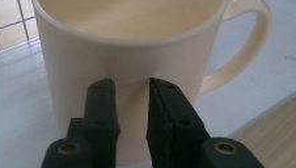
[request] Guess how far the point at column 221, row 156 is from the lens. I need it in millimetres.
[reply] approximately 69 millimetres
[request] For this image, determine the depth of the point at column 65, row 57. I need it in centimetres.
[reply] approximately 10.0 centimetres
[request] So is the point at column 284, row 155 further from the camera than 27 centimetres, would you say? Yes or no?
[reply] no
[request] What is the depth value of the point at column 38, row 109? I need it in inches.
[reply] approximately 7.1 inches
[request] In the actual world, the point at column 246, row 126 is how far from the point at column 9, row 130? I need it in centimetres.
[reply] approximately 15.5 centimetres
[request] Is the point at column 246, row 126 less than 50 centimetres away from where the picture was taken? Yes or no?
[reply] yes
